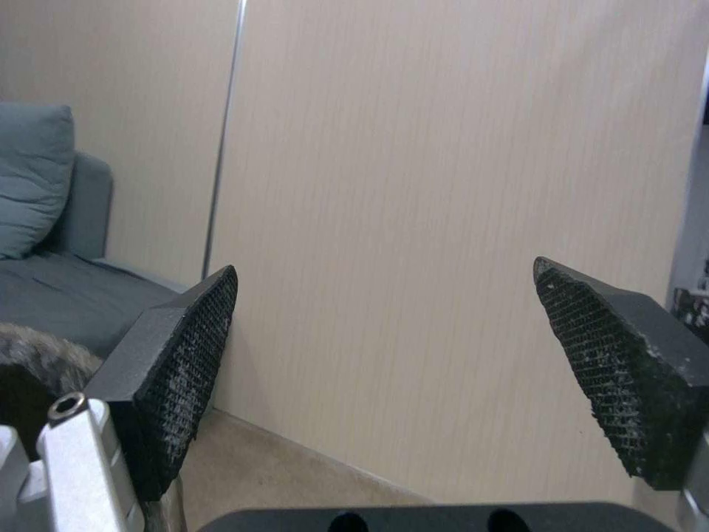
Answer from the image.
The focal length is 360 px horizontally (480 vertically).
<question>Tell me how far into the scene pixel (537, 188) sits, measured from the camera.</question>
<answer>95.4 centimetres.</answer>
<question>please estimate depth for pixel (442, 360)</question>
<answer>102.3 centimetres.</answer>
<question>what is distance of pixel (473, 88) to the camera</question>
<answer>99.0 centimetres.</answer>
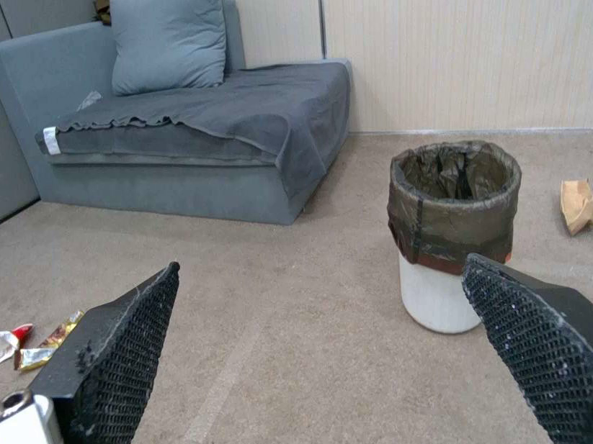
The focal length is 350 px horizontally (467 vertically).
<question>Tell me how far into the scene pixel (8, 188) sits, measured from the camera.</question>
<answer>154.3 centimetres.</answer>
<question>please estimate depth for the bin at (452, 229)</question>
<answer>66.2 centimetres.</answer>
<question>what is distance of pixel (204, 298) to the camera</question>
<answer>95.4 centimetres.</answer>
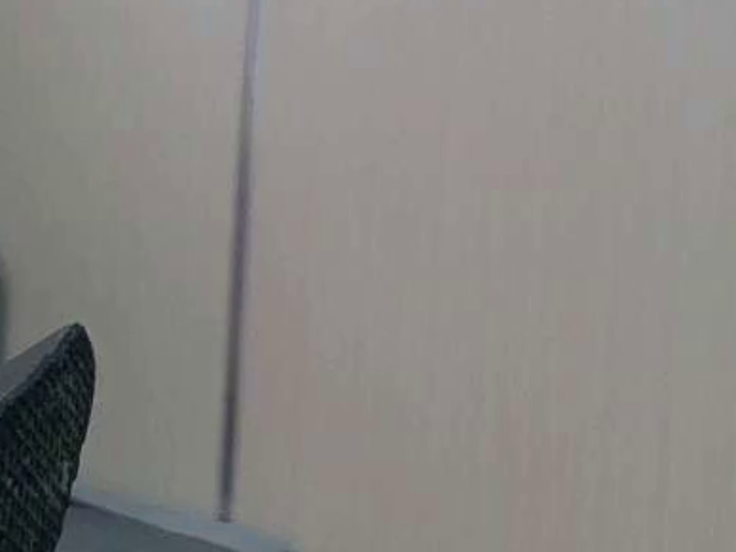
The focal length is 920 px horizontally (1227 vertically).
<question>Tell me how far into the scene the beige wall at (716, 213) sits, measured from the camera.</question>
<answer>98.5 centimetres.</answer>
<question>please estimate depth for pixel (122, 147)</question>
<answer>124.8 centimetres.</answer>
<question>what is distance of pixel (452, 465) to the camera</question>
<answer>108.6 centimetres.</answer>
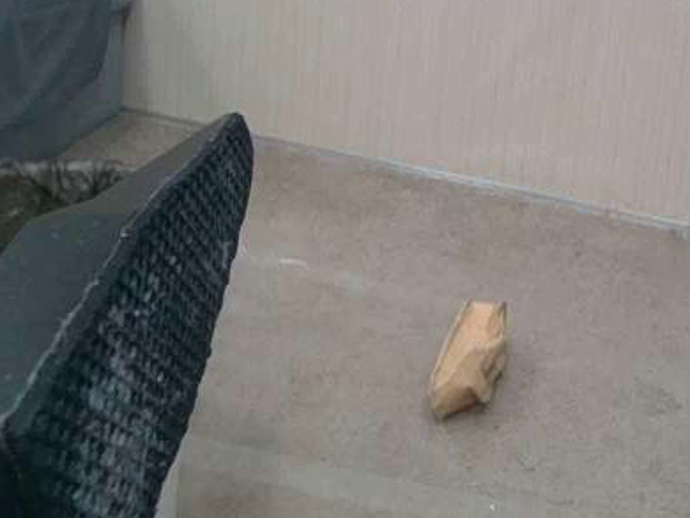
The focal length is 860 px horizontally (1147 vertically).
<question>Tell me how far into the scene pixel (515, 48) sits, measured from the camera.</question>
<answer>164.1 centimetres.</answer>
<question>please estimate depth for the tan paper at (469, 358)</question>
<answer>112.3 centimetres.</answer>
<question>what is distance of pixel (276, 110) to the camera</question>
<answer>181.8 centimetres.</answer>
